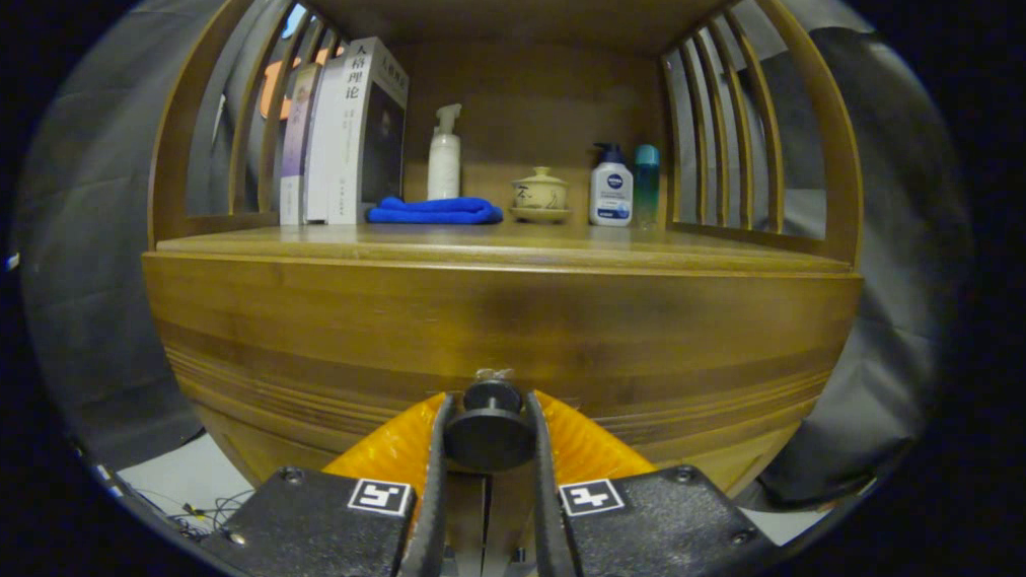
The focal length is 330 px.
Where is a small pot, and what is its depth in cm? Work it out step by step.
Location: (539, 191)
Opposite edges: (514, 187), (566, 189)
Span in pixels = sqrt((566 - 514)^2 + (189 - 187)^2) = 52 px
True span: about 6.7 cm
Depth = focal length * true span / span in pixels = 330 * 6.7 / 52 = 42.5 cm
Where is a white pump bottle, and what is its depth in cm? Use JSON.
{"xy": [444, 145], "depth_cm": 42.4}
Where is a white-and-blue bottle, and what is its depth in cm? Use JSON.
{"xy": [611, 178], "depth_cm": 43.2}
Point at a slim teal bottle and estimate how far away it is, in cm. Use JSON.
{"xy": [647, 155], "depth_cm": 41.5}
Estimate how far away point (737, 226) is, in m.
0.305
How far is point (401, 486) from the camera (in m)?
0.067
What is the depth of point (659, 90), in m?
0.421
